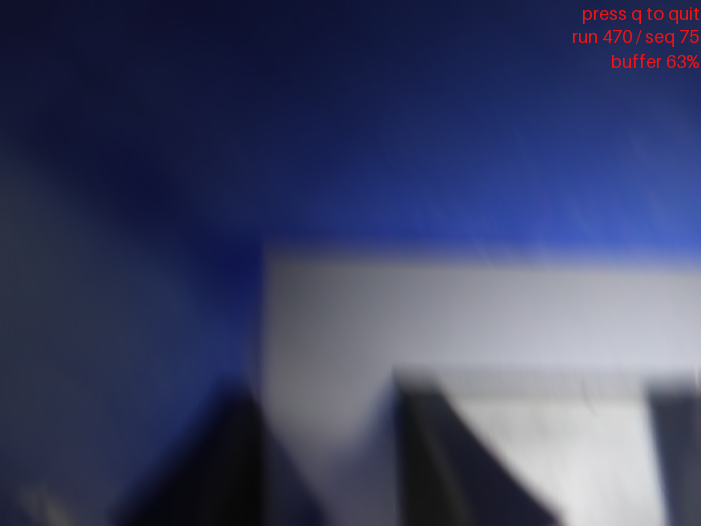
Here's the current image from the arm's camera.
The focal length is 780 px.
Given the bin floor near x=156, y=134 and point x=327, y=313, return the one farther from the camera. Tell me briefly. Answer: I think the bin floor near x=156, y=134.
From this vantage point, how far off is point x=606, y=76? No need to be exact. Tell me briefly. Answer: Roughly 10 inches.
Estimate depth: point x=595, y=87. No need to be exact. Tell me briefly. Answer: Maybe 10 inches.
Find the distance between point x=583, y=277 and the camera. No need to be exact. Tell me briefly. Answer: 5 inches or so.
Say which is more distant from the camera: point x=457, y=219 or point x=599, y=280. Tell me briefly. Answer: I'd go with point x=457, y=219.
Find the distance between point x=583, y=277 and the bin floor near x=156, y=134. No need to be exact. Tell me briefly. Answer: Roughly 5 inches in a straight line.
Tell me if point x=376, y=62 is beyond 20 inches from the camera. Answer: No
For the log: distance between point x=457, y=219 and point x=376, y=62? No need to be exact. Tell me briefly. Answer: Straight line: 2 inches.
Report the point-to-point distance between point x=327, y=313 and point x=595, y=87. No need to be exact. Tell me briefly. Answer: Somewhere around 6 inches.
